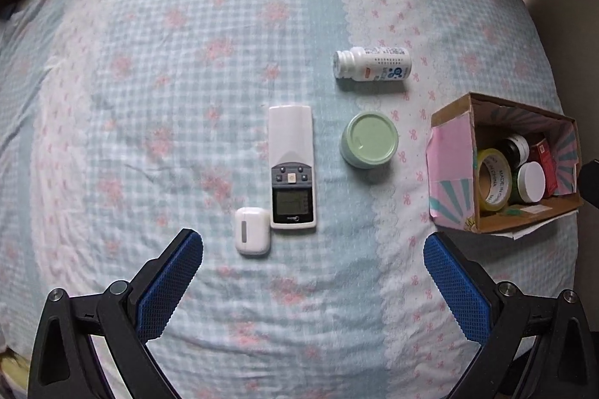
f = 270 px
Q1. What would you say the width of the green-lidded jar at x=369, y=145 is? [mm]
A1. 76 millimeters

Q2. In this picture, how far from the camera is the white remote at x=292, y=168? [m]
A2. 0.339 meters

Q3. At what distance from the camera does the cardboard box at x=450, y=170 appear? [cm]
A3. 33.2 centimeters

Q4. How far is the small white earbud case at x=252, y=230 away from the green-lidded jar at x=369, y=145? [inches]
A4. 7.2 inches

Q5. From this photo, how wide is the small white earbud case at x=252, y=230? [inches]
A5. 1.8 inches

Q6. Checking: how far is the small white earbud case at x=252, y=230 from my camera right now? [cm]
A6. 32.1 centimeters

